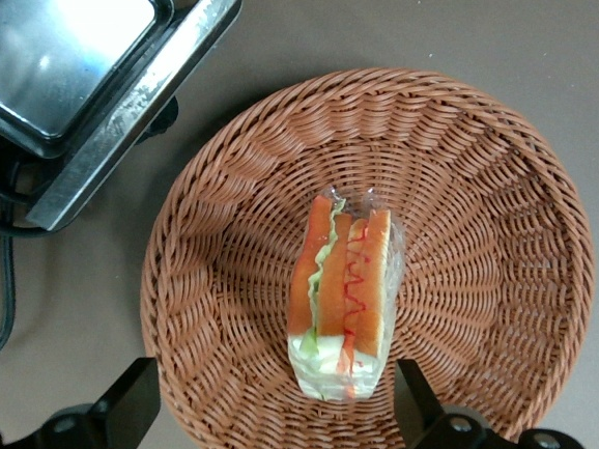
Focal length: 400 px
How far is the spot at <90, 304> from where the picture was taken?
~0.290 m
From where the camera stands, is the spot at <590, 103> or the spot at <11, 148> closer?
The spot at <11, 148>
What distance separates the spot at <90, 59> from the camera?
~0.220 m
At what distance from the camera does the spot at <162, 333> appear?
~0.242 m
The spot at <90, 304> from the spot at <11, 148>, distance?
~0.114 m
distance from camera to the spot at <420, 135>?
~0.273 m
Distance of the spot at <256, 172> from the lens?
~0.266 m
What is the true 3D distance from the spot at <590, 103> to the spot at <162, 333>?
~0.349 m
